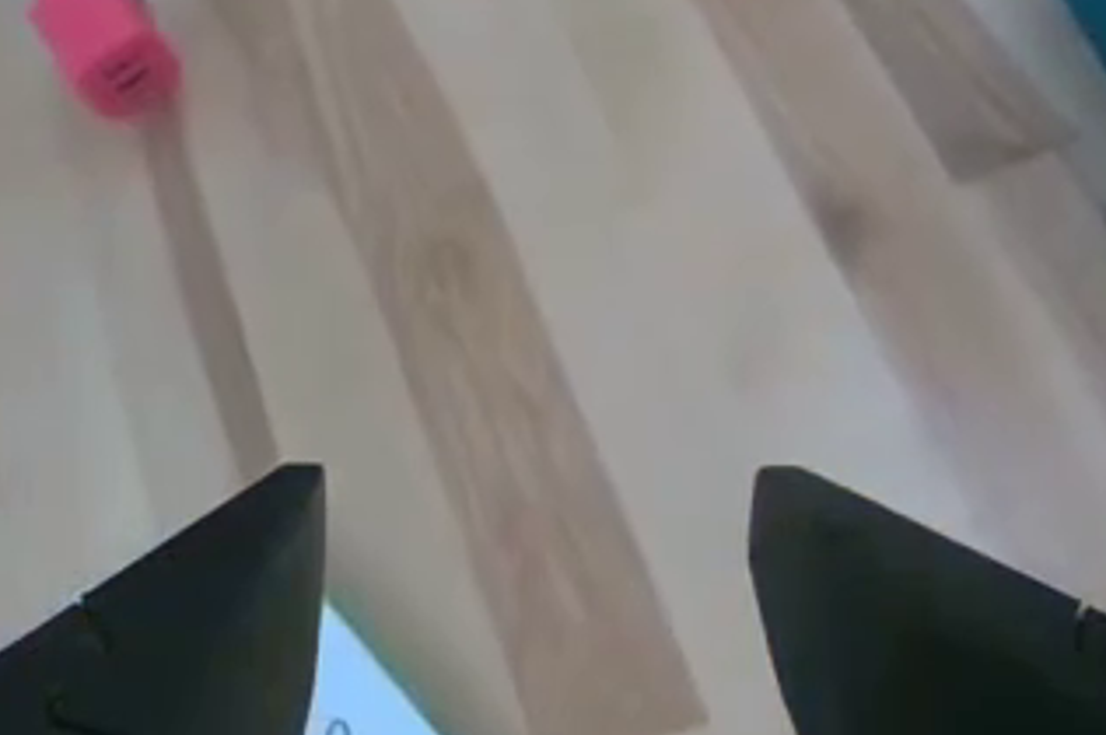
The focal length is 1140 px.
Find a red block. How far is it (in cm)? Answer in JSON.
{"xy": [106, 40], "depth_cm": 37.8}
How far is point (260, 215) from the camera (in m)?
0.382
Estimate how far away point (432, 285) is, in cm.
36.2
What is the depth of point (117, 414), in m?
0.364
